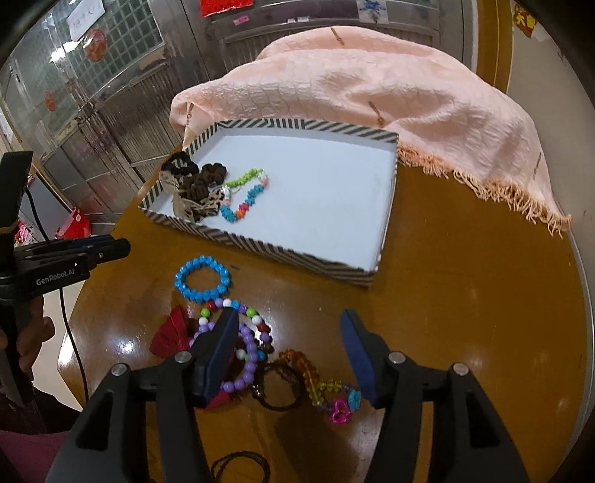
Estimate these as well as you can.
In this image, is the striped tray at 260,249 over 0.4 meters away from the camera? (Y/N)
N

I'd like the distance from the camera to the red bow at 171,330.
0.197 meters

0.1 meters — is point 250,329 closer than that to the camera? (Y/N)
N

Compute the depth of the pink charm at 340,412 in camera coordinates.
0.145 meters

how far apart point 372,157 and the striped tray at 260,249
0.211 meters

